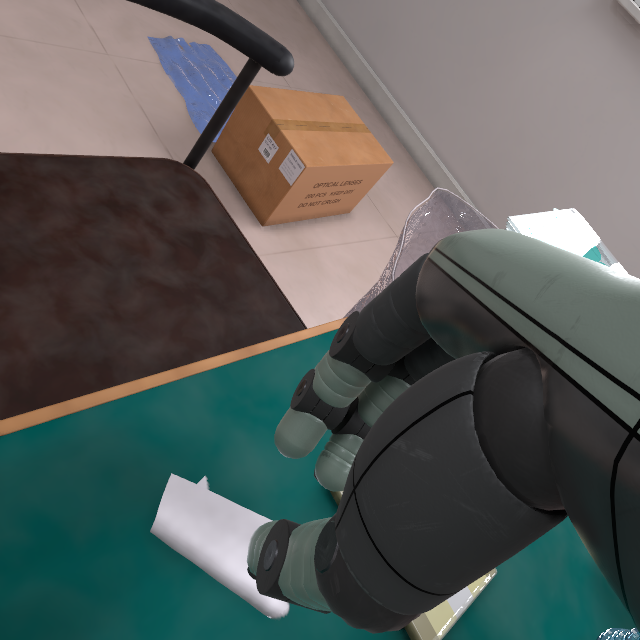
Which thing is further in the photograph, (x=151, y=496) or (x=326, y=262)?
(x=326, y=262)

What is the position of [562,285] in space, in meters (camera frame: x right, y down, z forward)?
(0.043, -0.006, 0.094)

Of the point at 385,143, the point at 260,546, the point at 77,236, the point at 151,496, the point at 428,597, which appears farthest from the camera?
the point at 385,143

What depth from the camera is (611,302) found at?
0.271 ft

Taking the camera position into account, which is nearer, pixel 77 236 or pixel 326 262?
pixel 77 236

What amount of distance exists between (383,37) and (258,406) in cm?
265.2

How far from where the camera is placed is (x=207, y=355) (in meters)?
0.663

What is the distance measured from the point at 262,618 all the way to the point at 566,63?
7.620 ft

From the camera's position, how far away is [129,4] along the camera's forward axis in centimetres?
185.9

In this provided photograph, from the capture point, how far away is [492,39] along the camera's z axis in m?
2.186

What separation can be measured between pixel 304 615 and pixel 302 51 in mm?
2643

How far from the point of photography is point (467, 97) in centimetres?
230.3

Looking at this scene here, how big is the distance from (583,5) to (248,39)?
182.0cm

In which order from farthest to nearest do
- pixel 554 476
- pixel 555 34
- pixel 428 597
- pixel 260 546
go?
pixel 555 34 > pixel 260 546 > pixel 428 597 > pixel 554 476

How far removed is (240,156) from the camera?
1581 millimetres

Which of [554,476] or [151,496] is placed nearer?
[554,476]

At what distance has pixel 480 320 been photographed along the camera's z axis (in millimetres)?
109

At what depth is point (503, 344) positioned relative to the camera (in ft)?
0.328

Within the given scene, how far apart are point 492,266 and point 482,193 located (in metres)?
2.394

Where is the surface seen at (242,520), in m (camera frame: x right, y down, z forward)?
(-0.037, 0.095, 0.249)

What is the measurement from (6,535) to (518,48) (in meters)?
2.440

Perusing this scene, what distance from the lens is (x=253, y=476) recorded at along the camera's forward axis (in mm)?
266

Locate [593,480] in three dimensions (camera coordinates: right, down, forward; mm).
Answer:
(37, 22, 71)
